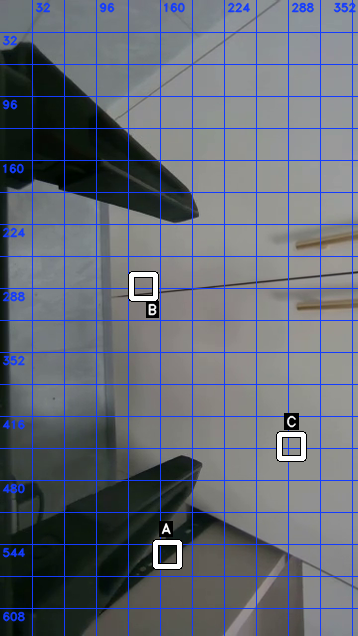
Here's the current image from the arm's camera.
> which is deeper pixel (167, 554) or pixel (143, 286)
pixel (143, 286)
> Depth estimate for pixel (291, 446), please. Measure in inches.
17.6
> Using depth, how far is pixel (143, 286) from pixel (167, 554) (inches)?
17.6
